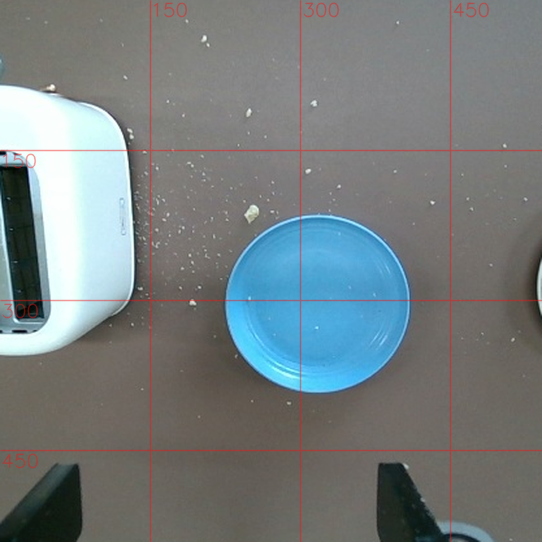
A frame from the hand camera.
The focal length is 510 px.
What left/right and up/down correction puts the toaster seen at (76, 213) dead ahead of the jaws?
14.3 cm to the left; 9.8 cm up
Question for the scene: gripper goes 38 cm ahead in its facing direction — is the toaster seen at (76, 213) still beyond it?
no
